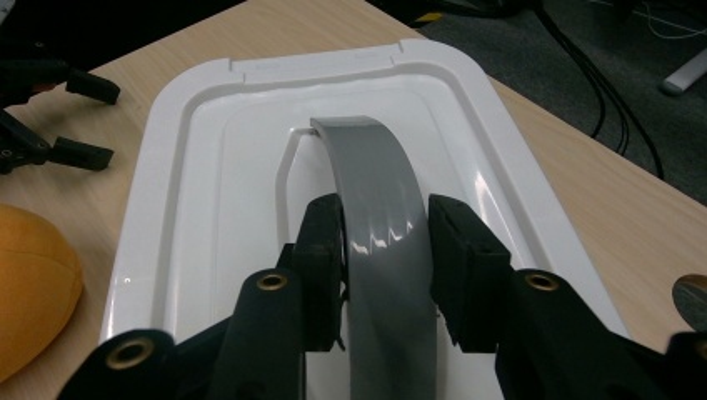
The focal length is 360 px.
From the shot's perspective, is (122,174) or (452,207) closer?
(452,207)

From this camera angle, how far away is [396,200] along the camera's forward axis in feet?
0.388

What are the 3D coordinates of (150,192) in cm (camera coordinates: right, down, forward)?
(-14.0, -0.6, 25.0)

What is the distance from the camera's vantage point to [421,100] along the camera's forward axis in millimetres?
310

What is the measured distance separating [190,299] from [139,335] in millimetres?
178

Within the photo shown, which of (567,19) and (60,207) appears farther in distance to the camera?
(567,19)

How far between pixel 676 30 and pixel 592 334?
78.56 inches

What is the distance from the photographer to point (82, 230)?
288 mm

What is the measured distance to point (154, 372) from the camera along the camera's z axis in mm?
55

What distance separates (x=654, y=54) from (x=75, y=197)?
183.3 centimetres

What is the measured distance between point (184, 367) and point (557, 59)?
5.356 ft

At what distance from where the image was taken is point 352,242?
102mm

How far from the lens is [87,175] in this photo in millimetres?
316

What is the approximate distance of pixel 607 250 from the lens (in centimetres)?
27.9

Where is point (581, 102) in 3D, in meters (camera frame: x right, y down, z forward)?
(0.793, -0.341, 1.243)

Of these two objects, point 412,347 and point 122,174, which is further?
point 122,174

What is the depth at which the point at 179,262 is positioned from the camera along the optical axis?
9.26 inches
